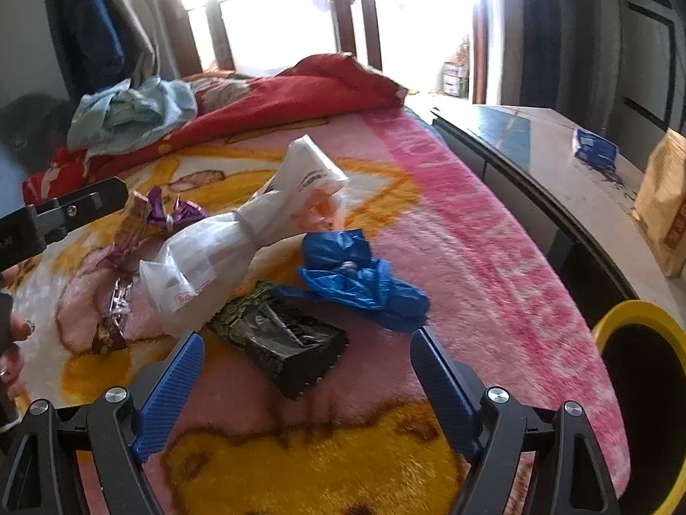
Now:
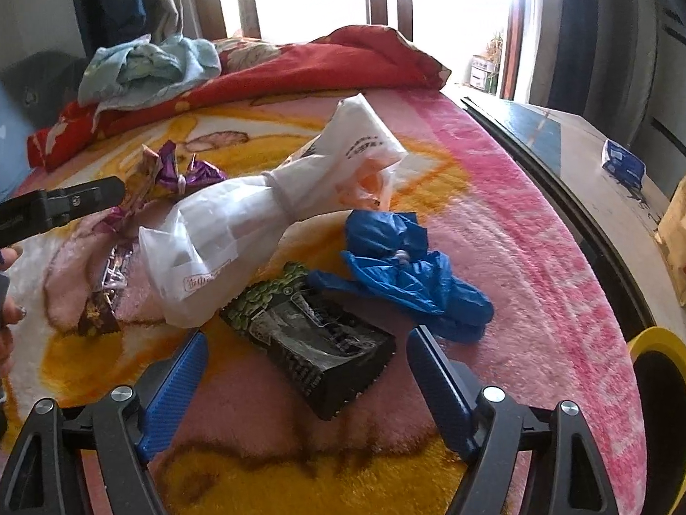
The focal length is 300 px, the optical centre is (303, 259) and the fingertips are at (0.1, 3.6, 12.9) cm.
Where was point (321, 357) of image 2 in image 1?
[284, 349]
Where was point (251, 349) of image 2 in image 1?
[232, 350]
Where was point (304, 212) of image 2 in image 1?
[267, 239]
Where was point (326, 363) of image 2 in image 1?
[287, 353]
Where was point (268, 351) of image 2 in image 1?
[245, 350]
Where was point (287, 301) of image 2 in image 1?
[256, 309]
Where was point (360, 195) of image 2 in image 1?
[313, 220]
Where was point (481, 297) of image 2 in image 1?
[416, 292]
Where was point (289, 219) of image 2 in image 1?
[256, 245]
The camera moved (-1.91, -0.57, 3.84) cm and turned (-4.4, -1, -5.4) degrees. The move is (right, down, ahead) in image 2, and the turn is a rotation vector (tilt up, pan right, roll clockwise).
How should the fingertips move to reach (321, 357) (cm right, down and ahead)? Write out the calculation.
Same point in image 1: (284, 349)
Lens distortion: small
Without the rotation = (284, 349) rotated by (4.4, 1, 5.4) degrees = (282, 322)
Parallax in x = 282 - 321 = -39 px
Pixels from centre = 282 - 303 = -21 px
Depth = (focal length * move right - pixels from centre * move ahead) / parallax = (300 * (-1.91) - (-21) * 3.84) / (-39) = (-573 - (-80.64)) / (-39) = -492.36 / (-39) = 12.6 cm
Right of the camera ~ 0.8 cm
Down from the camera ~ 4.3 cm
Offset = (right, down, depth) - fingertips = (0.8, 4.3, 12.6) - (0.1, 3.6, 12.9) = (0.7, 0.7, -0.3) cm
Between the fingers? yes
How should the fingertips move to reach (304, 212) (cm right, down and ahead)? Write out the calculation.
Same point in image 1: (267, 239)
Lens distortion: small
Without the rotation = (267, 239) rotated by (4.4, 1, 5.4) degrees = (275, 213)
Parallax in x = 275 - 304 = -29 px
Pixels from centre = 275 - 303 = -28 px
Depth = (focal length * move right - pixels from centre * move ahead) / parallax = (300 * (-1.91) - (-28) * 3.84) / (-29) = (-573 - (-107.52)) / (-29) = -465.48 / (-29) = 16.1 cm
Right of the camera = (x - centre x) * depth / focal length = (304 - 303) * 16.1 / 300 = 0.1 cm
Down from the camera = (y - centre y) * depth / focal length = (212 - 259) * 16.1 / 300 = -2.5 cm
Offset = (right, down, depth) - fingertips = (0.1, -2.5, 16.1) - (0.1, 3.6, 12.9) = (0.0, -6.1, 3.2) cm
Between the fingers? no
